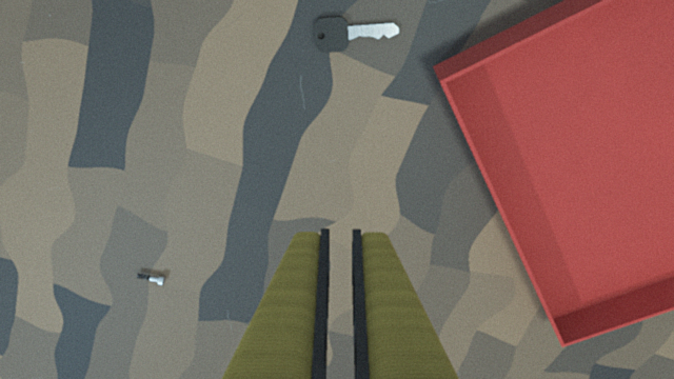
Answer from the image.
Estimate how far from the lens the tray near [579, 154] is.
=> About 325 mm.
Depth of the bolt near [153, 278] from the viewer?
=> About 379 mm.
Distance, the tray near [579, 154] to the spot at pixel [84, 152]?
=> About 315 mm.
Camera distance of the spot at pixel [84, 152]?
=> About 336 mm.
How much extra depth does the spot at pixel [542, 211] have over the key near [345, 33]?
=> About 53 mm.
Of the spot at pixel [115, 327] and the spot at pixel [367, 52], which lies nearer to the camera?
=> The spot at pixel [367, 52].
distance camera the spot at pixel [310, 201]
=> About 350 mm.
